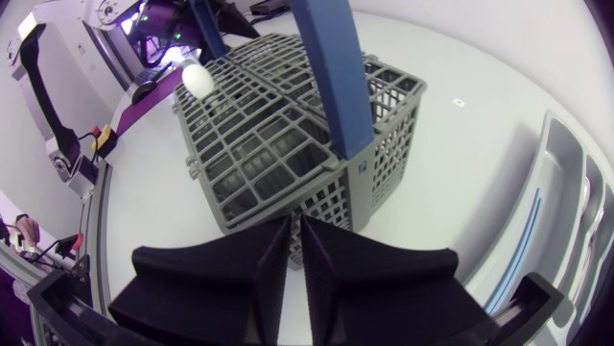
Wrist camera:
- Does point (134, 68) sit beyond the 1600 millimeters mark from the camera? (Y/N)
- Y
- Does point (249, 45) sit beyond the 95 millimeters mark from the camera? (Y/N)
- Y
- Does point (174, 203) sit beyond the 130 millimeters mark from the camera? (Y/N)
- Y
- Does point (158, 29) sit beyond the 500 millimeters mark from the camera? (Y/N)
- N
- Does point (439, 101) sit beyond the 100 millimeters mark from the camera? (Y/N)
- Y
